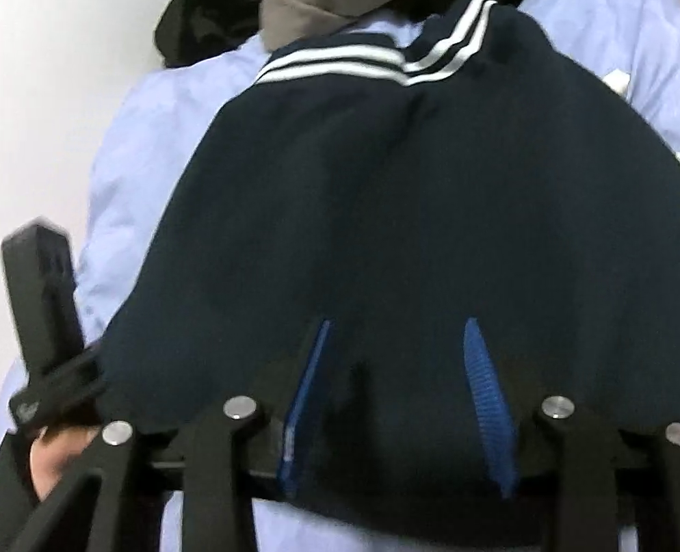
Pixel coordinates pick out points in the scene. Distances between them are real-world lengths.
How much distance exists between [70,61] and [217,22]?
547 mm

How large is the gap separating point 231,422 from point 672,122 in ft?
0.938

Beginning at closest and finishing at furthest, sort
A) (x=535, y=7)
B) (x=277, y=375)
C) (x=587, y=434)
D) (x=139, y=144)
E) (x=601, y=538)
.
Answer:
(x=601, y=538), (x=587, y=434), (x=277, y=375), (x=535, y=7), (x=139, y=144)

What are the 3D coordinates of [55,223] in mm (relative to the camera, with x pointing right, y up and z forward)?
(-625, 89, 748)

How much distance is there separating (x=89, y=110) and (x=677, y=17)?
109.7cm

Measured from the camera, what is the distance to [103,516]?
0.174 feet

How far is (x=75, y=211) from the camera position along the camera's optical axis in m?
0.792

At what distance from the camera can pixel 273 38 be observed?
18.05 inches

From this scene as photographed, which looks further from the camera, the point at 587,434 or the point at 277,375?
the point at 277,375

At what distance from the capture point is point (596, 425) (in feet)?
0.212

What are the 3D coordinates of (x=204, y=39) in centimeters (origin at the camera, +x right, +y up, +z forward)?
(-22.0, 34.7, 53.6)

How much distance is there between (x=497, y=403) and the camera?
7.7cm

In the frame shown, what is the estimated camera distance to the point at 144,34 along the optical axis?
943 mm

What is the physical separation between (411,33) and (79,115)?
826mm

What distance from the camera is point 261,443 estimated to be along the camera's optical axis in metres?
0.075

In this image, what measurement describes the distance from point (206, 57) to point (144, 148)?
0.600 feet

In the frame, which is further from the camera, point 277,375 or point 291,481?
point 277,375

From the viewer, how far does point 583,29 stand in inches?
10.16

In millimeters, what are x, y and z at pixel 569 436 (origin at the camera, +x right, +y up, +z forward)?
(40, -31, 64)

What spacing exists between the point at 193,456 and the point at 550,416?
0.218ft

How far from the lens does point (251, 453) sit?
7.2 centimetres

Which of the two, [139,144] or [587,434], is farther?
[139,144]

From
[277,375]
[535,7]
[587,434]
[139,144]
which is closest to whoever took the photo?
[587,434]
